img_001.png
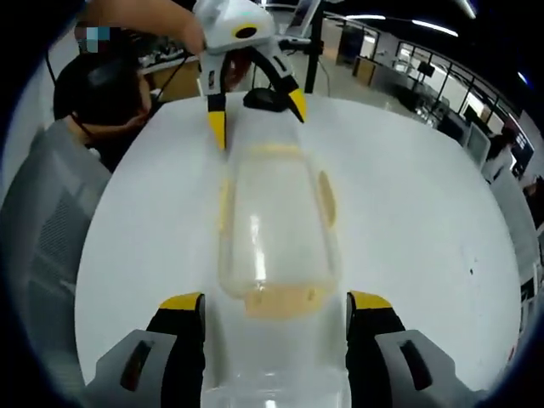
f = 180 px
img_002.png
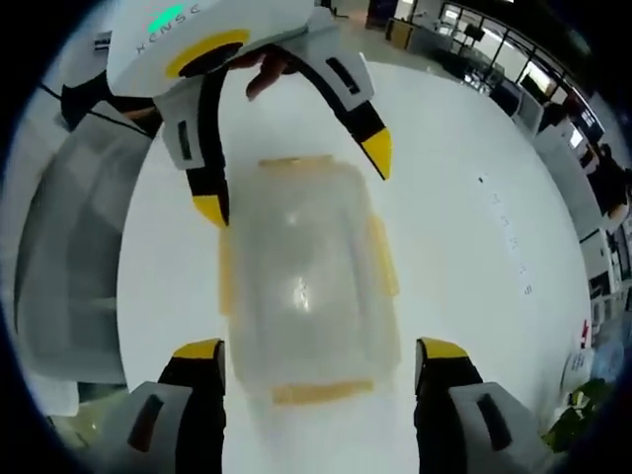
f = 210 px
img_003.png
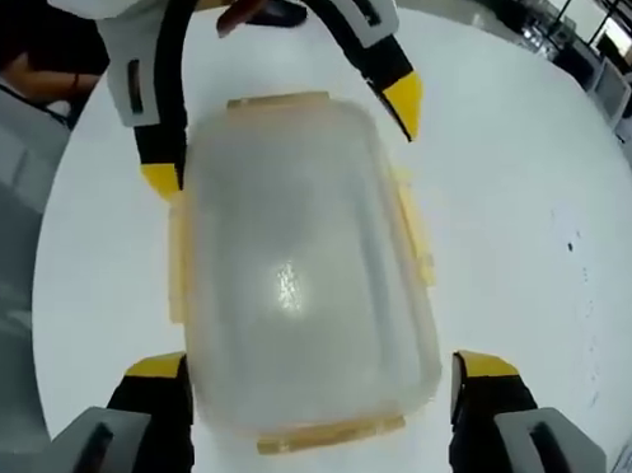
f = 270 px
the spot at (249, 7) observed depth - 4.2 inches
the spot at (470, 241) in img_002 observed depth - 9.0 inches
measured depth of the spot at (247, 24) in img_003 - 11.8 inches
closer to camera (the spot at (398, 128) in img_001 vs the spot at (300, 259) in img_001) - the spot at (300, 259) in img_001
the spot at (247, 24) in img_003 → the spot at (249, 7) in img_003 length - 10.9 inches
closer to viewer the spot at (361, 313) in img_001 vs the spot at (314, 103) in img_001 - the spot at (361, 313) in img_001
